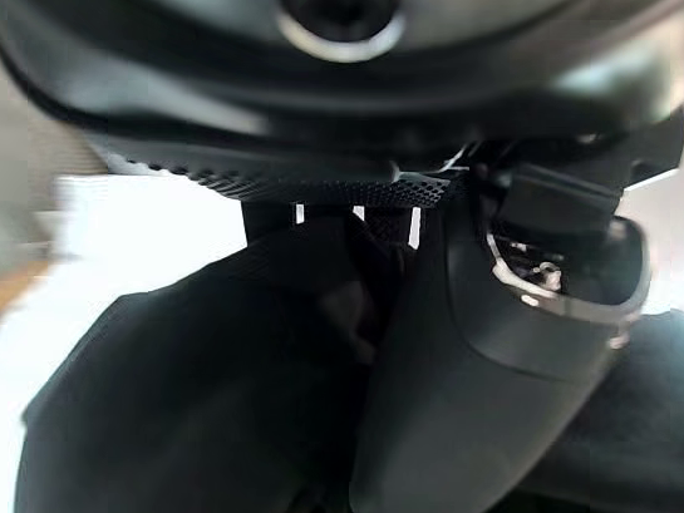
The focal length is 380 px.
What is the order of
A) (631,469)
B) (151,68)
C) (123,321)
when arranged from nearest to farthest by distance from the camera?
(151,68)
(631,469)
(123,321)

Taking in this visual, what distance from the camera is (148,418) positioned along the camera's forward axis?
0.09m

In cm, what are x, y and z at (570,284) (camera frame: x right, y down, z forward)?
(3.7, 0.4, 5.9)

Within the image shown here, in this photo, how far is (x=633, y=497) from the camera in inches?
2.78

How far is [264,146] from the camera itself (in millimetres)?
59

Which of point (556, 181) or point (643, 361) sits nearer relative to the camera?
point (556, 181)

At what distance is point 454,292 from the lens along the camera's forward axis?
0.06m

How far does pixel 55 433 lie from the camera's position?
97 mm

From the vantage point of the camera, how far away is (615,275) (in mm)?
59

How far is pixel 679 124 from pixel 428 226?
0.04m

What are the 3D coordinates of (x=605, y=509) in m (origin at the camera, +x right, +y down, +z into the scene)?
(0.057, 0.055, 0.076)

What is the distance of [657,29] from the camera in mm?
42

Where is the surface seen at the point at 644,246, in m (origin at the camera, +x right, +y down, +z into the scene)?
(0.052, -0.002, 0.062)

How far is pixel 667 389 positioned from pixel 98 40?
127mm

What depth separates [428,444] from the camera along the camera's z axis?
2.71 inches

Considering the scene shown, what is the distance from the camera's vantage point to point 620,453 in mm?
74

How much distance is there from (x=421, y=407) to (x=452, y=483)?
0.81 inches

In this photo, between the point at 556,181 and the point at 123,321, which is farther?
the point at 123,321

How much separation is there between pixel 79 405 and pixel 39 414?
13 millimetres

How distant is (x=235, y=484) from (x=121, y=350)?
46 mm

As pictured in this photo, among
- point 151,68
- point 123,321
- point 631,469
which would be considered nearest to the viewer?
point 151,68

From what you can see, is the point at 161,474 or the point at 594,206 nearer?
the point at 594,206
